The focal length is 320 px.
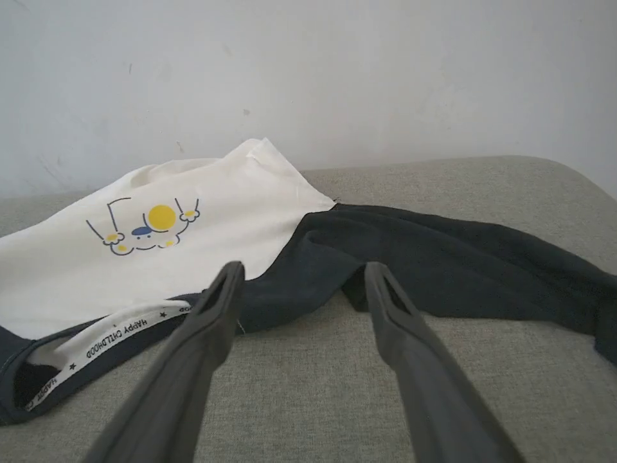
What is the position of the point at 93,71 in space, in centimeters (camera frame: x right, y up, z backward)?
(-31.5, 23.4, -44.9)

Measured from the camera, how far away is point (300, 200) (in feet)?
1.115

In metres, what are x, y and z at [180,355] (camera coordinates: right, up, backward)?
(-0.030, -0.029, -0.073)

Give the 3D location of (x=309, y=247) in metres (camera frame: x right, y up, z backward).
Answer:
(0.001, -0.014, -0.280)

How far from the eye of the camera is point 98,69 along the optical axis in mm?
446

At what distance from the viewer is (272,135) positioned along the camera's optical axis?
0.518 metres

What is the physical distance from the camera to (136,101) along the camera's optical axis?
480 millimetres

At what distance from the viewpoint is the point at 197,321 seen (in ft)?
0.272

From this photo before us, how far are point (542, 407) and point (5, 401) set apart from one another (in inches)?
12.78

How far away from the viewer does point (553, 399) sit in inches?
7.21

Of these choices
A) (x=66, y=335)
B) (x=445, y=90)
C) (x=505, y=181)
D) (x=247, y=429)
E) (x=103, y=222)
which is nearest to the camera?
(x=247, y=429)

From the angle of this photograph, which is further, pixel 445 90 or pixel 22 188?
pixel 22 188

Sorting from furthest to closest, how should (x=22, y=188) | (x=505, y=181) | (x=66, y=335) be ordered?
(x=22, y=188) → (x=505, y=181) → (x=66, y=335)

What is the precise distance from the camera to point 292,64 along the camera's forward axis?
0.444 m

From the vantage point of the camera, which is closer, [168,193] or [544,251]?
[544,251]

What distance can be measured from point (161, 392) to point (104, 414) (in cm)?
17.7

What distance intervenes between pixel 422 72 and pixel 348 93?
109mm

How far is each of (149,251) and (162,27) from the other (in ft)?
1.039

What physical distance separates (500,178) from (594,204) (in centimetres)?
9.9

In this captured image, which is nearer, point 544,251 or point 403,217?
point 544,251

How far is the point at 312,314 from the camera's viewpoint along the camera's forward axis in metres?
0.231

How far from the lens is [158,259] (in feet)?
0.954
